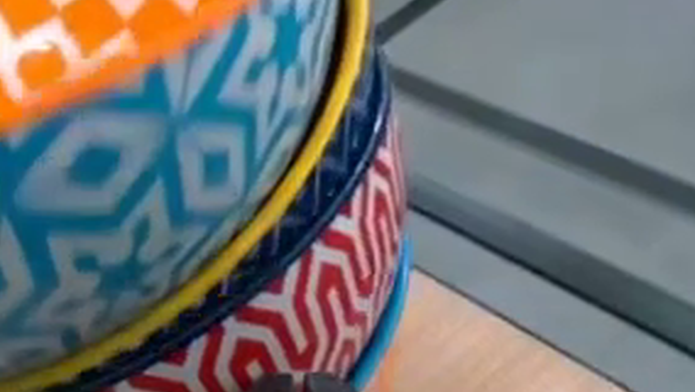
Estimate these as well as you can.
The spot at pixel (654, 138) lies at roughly 167 cm from the camera.
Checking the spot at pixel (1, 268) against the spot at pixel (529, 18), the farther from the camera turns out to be the spot at pixel (529, 18).
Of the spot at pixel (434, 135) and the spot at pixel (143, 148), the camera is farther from the spot at pixel (434, 135).
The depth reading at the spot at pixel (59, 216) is 8 cm.
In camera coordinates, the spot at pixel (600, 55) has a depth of 189 cm.
